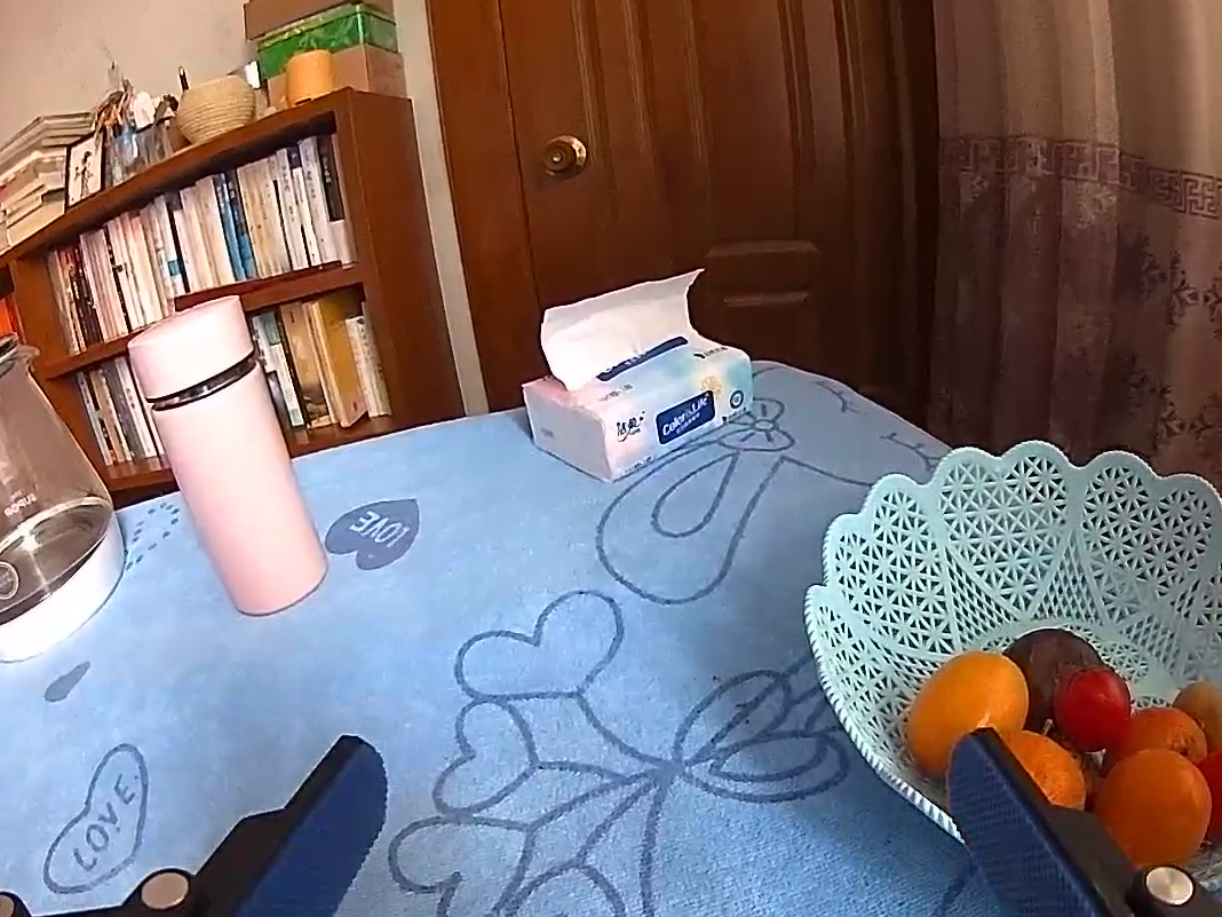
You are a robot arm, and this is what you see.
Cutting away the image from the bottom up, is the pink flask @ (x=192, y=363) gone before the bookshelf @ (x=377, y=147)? yes
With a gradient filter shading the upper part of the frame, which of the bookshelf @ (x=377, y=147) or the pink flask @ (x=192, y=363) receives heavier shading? the bookshelf
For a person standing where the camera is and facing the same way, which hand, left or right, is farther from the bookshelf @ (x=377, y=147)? right
